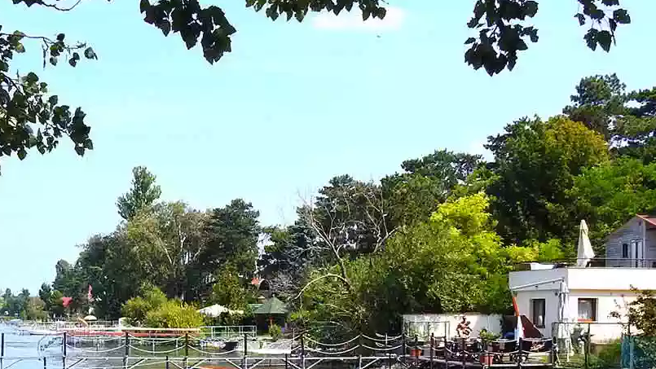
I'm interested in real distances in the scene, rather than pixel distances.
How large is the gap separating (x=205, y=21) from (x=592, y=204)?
178 ft

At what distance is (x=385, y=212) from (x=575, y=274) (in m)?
22.9

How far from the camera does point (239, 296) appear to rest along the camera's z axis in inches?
2913

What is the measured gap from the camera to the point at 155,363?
55.9 metres

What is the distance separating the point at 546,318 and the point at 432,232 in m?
9.61

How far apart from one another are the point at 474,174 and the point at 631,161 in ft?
42.9

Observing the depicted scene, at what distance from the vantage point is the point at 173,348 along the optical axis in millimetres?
61961

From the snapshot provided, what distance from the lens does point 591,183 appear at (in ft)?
187

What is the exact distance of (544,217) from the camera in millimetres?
60699

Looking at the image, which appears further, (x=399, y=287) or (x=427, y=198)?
(x=427, y=198)

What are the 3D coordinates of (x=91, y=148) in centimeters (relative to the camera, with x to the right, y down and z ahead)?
(-151, -23, 658)

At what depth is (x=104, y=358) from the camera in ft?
191

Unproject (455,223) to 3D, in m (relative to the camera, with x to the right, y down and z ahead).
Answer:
(6.53, 2.09, 55.42)

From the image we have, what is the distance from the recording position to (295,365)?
1621 inches

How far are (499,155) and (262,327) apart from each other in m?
19.5

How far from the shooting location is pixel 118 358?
58585 millimetres

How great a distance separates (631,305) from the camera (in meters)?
42.2

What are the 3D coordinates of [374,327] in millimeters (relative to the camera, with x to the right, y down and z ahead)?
(2314, 7289, 53179)

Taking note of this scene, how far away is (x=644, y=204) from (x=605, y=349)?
1821 cm
